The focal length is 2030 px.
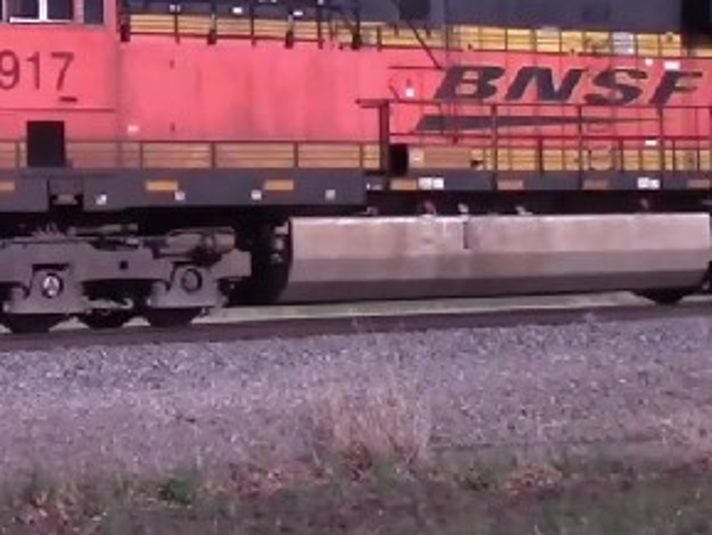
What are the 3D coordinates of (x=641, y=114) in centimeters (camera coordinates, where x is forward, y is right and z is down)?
(2139, 303, -162)

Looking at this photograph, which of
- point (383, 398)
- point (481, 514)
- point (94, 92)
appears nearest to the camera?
point (481, 514)

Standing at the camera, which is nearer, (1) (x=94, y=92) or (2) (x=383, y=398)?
(2) (x=383, y=398)

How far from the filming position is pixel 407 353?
15361mm

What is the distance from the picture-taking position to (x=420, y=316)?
63.7 feet

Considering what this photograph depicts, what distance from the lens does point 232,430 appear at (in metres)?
11.8

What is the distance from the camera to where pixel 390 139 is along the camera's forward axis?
19.8 metres

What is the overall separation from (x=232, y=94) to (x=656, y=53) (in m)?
5.19

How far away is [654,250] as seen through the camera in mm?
20840

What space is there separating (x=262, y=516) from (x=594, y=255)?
37.4 feet

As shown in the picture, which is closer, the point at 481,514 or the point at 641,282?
the point at 481,514

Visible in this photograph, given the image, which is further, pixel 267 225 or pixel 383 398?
pixel 267 225

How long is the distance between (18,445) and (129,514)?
1.75m

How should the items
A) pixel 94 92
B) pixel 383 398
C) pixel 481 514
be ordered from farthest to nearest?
pixel 94 92
pixel 383 398
pixel 481 514

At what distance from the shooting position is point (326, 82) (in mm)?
19461

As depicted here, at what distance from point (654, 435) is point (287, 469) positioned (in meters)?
2.28

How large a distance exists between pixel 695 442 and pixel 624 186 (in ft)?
32.1

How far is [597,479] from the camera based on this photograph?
33.9ft

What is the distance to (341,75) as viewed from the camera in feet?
64.1

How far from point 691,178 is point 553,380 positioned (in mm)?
7931

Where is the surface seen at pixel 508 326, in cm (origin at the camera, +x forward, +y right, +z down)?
(1719, 129, 50)

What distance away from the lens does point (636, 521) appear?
29.2 feet

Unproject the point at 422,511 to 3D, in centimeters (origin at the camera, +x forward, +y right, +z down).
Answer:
(962, 32, 114)
